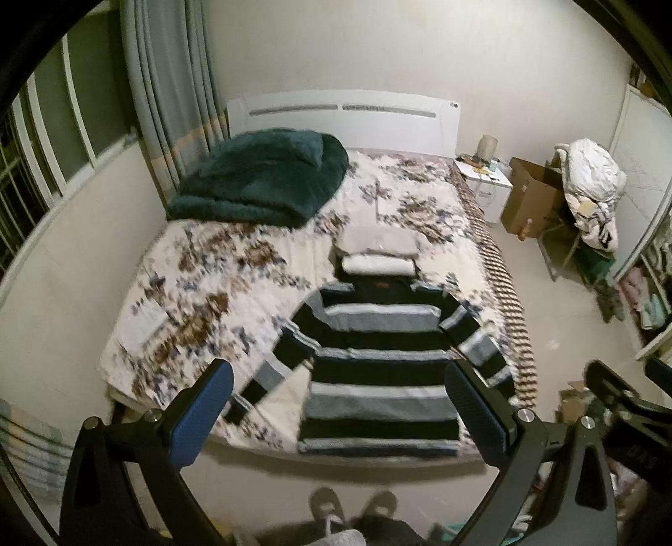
Question: I'd like the distance from the camera to the spot at pixel <555, 325>. Answer in millimetres.
Answer: 1247 mm

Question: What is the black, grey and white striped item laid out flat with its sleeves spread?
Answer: A long-sleeved sweater

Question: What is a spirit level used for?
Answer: It is used to check whether a surface is perfectly horizontal or vertical.

Question: Judge whether the flowered bed seen at <189, 294> lies more than 670 mm away from the camera. Answer yes or no.
Answer: yes

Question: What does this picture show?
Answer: A bedroom seen from above a pair of black grippers, with a striped top laid out on a floral-covered bed and a dark green blanket near the headboard.

Question: Give the depth of the dark green folded blanket seen at <261, 180> relative to the camera. Answer in millimetres.
Answer: 1086 mm

Question: Is the spot at pixel <200, 180> further away from the camera than the spot at pixel <397, 282>? Answer yes or no.
Answer: yes

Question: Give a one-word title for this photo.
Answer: Bedroom

